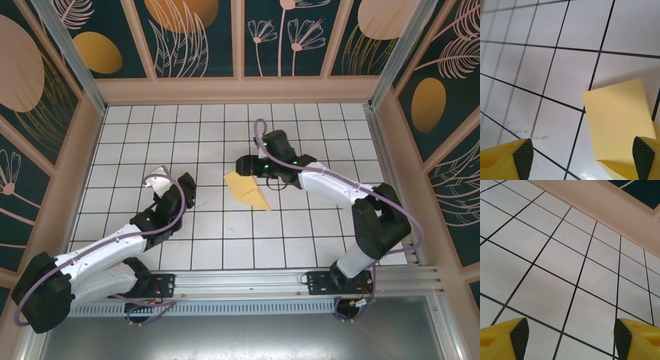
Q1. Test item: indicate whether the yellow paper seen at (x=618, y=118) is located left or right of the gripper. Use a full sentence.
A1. To line up with the yellow paper seen at (x=618, y=118), the gripper must shift right.

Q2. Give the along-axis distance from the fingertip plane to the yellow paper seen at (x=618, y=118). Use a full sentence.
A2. To be level with the yellow paper seen at (x=618, y=118), the gripper must still advance 9 centimetres.

